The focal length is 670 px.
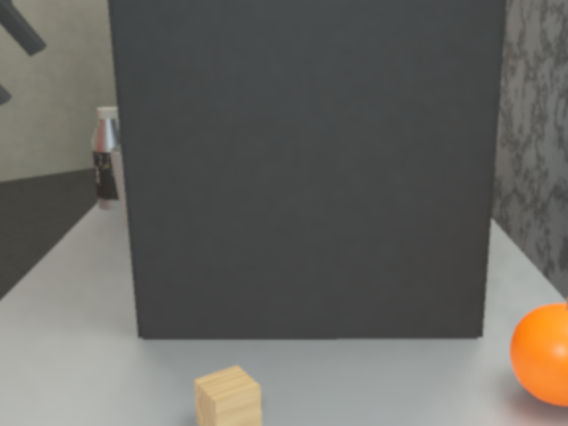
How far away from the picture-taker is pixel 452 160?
0.556 m

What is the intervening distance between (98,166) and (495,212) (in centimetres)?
77.5

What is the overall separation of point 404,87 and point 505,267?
318 millimetres

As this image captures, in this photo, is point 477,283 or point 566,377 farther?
point 477,283

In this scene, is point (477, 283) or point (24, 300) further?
point (24, 300)

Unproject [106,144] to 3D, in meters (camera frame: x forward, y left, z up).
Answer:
(0.981, 0.252, 0.097)

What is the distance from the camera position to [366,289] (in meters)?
0.595

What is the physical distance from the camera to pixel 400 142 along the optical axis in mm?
554

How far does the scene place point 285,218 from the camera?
580 millimetres

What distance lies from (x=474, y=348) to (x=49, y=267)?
0.488 meters

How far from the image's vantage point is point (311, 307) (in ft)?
1.980

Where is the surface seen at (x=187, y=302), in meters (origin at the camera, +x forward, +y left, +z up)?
(0.609, 0.086, -0.079)

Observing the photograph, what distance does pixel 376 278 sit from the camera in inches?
23.29

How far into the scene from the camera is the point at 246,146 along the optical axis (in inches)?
22.17

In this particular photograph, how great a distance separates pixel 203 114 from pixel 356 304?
0.213 meters

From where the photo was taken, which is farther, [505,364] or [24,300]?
[24,300]

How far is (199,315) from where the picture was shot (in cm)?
61.3

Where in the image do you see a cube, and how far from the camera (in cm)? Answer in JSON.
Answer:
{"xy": [228, 405], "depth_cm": 46.8}
